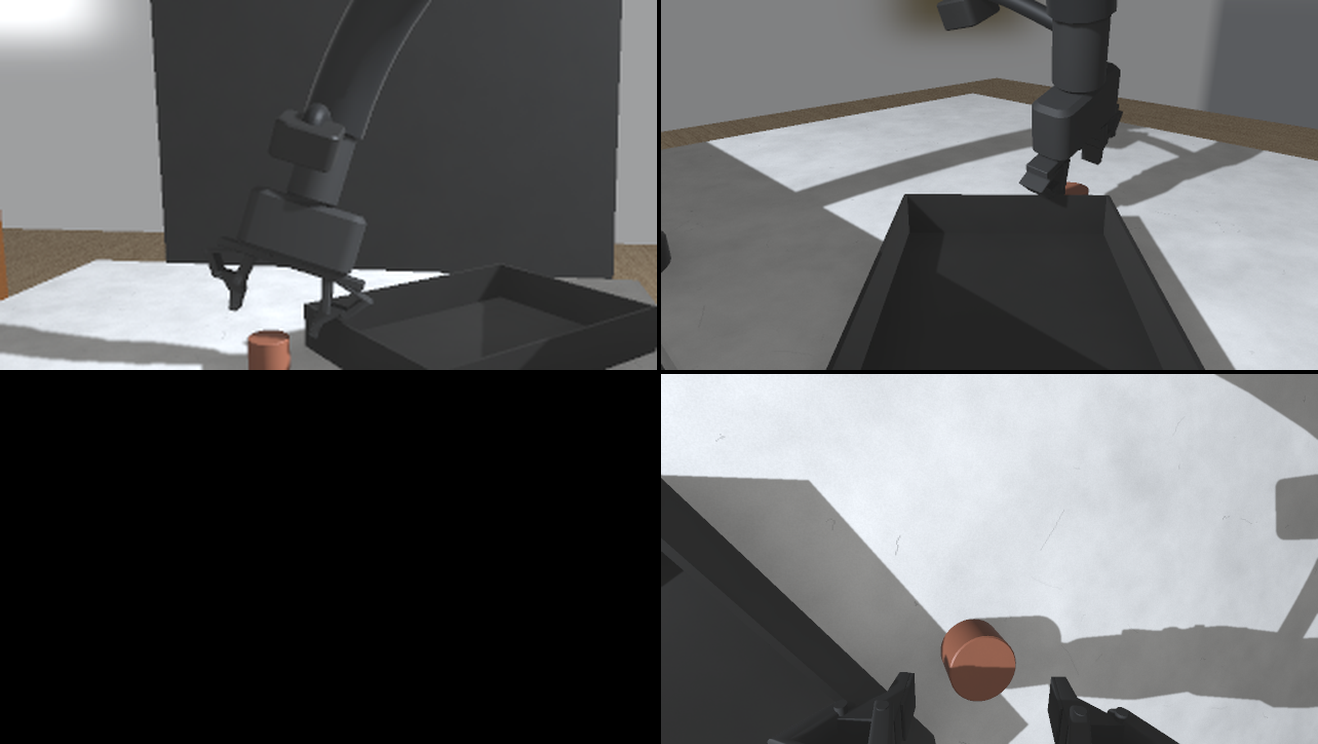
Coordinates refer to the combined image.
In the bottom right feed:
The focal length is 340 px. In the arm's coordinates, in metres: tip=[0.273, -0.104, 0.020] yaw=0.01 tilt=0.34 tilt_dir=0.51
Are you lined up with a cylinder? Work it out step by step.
Cylinder: at (978, 660)
Where the gripper would land: (975, 678)
Gap right in the picture ≈ 0.000 m
Gap up in the picture ≈ 0.009 m
Picture right, in the arm's axes = (cos(yaw), sin(yaw)) = (cos(0.01), sin(0.01)) = (1.000, 0.010)
Picture up, in the arm's axes = (-sin(yaw), cos(yaw)) = (-0.010, 1.000)
Move = gap right × picture right + gap up × picture up = 0.000 × (1.000, 0.010) + 0.009 × (-0.010, 1.000) = (0.000, 0.009) m
New position = tip + move = (0.273, -0.104) + (0.000, 0.009) = (0.273, -0.095) m
Length of the move = √(0.000² + 0.009²) = 0.009 m
Lined up (within 0.02 m)? 0.009 < 0.02, so yes
